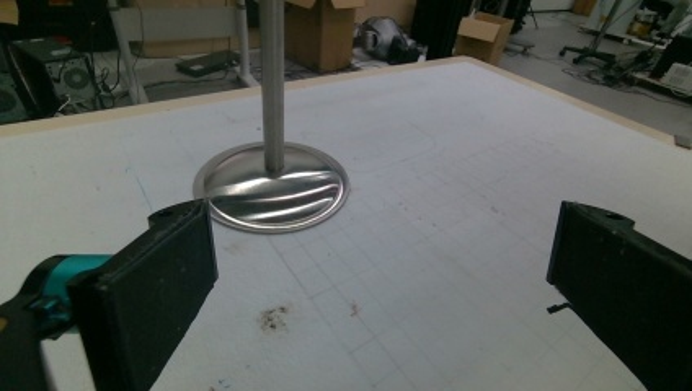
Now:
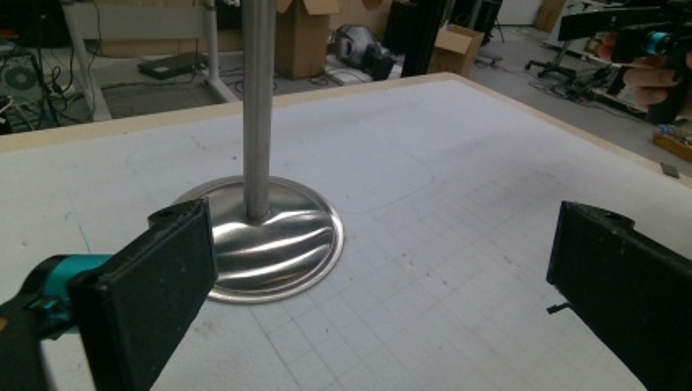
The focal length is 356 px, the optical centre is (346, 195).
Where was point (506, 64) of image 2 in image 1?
[539, 51]
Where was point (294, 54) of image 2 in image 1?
[321, 48]
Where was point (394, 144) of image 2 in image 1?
[401, 117]
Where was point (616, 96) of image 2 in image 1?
[659, 80]
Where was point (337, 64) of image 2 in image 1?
[363, 57]
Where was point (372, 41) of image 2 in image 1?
[398, 33]
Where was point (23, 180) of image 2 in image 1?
[93, 144]
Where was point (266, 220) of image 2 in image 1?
[283, 175]
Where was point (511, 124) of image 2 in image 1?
[519, 100]
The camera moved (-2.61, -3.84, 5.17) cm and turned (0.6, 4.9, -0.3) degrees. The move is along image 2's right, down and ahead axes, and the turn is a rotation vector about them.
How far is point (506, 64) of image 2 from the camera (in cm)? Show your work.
Same point in image 1: (539, 51)
Lens distortion: small
Corrected for the turn = (539, 51) rotated by (-0.6, -4.9, 0.3) degrees = (501, 62)
Disparity in x = 501 - 506 = -5 px, too small to triangulate
Estimated depth: about 359.0 cm
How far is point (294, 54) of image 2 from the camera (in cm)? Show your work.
Same point in image 1: (321, 48)
Lens distortion: small
Corrected for the turn = (321, 48) rotated by (-0.6, -4.9, 0.3) degrees = (291, 51)
Disparity in x = 291 - 294 = -3 px, too small to triangulate
Estimated depth: about 217.0 cm
